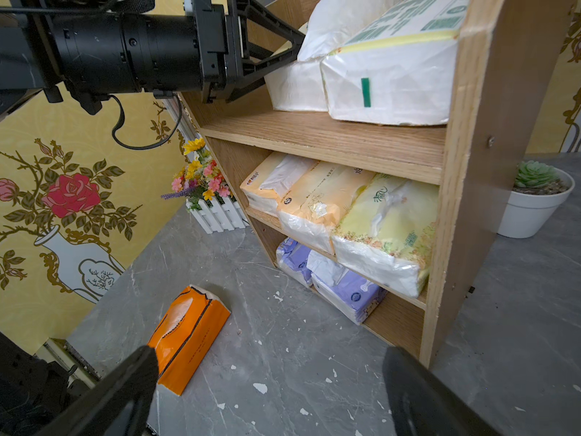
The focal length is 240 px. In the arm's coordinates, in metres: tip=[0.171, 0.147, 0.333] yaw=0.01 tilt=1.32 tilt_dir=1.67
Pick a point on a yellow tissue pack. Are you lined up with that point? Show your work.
Yellow tissue pack: at (383, 235)
Going straight down, the gripper lands: below the image
Offset right in the image ≈ 0.082 m
Offset up in the image ≈ 0.133 m
Image right, in the arm's axes = (cos(yaw), sin(yaw)) = (cos(0.01), sin(0.01)) = (1.000, 0.010)
Image up, in the arm's axes = (-sin(yaw), cos(yaw)) = (-0.010, 1.000)
Move = offset right × image right + offset up × image up = 0.082 × (1.000, 0.010) + 0.133 × (-0.010, 1.000) = (0.081, 0.134) m
Goal = tip + move = (0.171, 0.147) + (0.081, 0.134) = (0.252, 0.281) m
Distance to move = √(0.081² + 0.134²) = 0.157 m
Lined up (within 0.02 m)? 0.157 ≥ 0.02, so no
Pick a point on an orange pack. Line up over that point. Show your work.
Orange pack: at (196, 315)
Going straight down, the gripper lands: below the image
Offset right in the image ≈ -0.224 m
Offset up in the image ≈ 0.181 m
Image right, in the arm's axes = (cos(yaw), sin(yaw)) = (cos(0.01), sin(0.01)) = (1.000, 0.010)
Image up, in the arm's axes = (-sin(yaw), cos(yaw)) = (-0.010, 1.000)
Move = offset right × image right + offset up × image up = -0.224 × (1.000, 0.010) + 0.181 × (-0.010, 1.000) = (-0.226, 0.179) m
Goal = tip + move = (0.171, 0.147) + (-0.226, 0.179) = (-0.055, 0.326) m
Distance to move = √((-0.226)² + 0.179²) = 0.288 m
Lined up already (within 0.02 m)? 0.288 ≥ 0.02, so no
